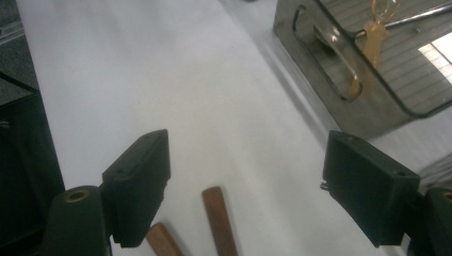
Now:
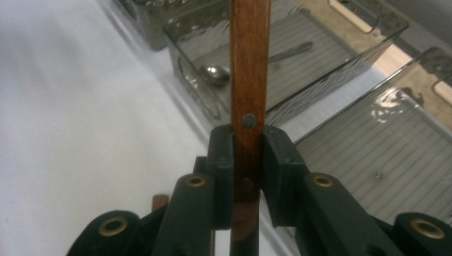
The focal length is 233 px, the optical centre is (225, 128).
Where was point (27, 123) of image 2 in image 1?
[102, 81]
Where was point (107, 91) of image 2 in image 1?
[190, 49]
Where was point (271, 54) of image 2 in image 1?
[407, 12]
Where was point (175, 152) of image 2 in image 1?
[275, 135]
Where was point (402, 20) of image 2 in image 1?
out of view
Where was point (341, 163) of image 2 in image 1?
out of view
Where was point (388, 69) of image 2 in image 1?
out of view
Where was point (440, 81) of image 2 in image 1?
out of view
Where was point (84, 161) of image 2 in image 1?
hidden
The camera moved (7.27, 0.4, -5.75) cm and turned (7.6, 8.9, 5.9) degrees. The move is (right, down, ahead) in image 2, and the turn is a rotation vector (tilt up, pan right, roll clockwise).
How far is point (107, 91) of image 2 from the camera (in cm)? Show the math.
Same point in image 1: (190, 49)
Lens distortion: small
Corrected for the turn = (190, 49) rotated by (-7.6, -8.9, -5.9) degrees = (147, 86)
Parallax in x = 147 − 107 = 40 px
Pixels from centre = 147 − 225 = -78 px
Depth = (focal length × move right − pixels from centre × move ahead) / parallax = (233 × 7.27 − (-78) × (-5.75)) / 40 = (1693.91 − 448.5) / 40 = 1245.41 / 40 = 31.1 cm
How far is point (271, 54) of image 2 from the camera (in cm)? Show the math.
Same point in image 1: (407, 12)
Lens distortion: small
Corrected for the turn = (407, 12) rotated by (-7.6, -8.9, -5.9) degrees = (338, 43)
Parallax in x = 338 − 271 = 67 px
Pixels from centre = 338 − 225 = 113 px
Depth = (focal length × move right − pixels from centre × move ahead) / parallax = (233 × 7.27 − 113 × (-5.75)) / 67 = (1693.91 − (-649.75)) / 67 = 2343.66 / 67 = 35.0 cm
